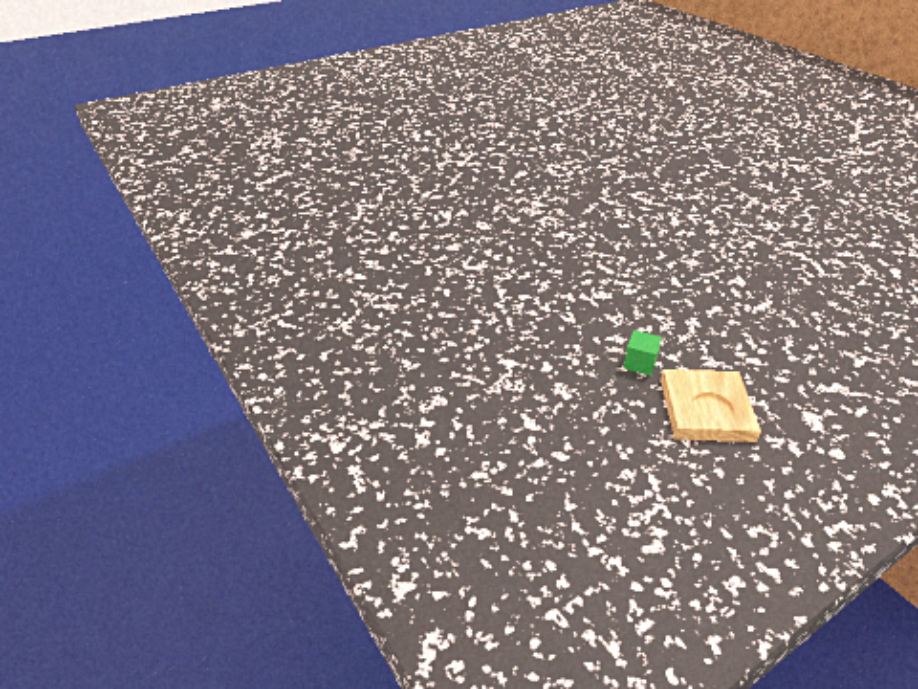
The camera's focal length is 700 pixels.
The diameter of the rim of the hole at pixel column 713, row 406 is 2.9 centimetres.
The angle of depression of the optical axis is 40°.
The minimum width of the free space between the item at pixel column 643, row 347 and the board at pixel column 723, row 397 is 0.8 centimetres.
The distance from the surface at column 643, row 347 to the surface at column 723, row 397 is 6.9 centimetres.
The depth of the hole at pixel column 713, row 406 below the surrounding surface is 0.4 centimetres.
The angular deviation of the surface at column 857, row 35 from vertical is 0°.
